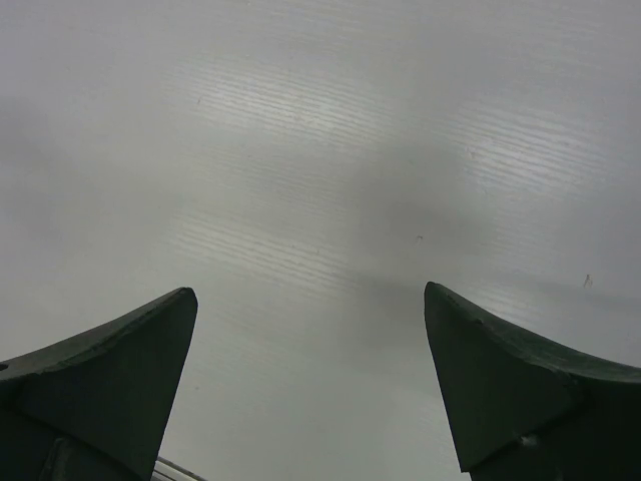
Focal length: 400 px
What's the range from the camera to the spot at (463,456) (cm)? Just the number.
10.6
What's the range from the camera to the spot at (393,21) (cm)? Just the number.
21.0
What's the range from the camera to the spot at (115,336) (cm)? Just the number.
9.2
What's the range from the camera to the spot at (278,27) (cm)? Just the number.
22.8
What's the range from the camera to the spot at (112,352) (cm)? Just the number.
8.8
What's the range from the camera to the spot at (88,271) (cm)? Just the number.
30.1
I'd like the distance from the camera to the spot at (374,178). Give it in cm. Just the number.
22.8
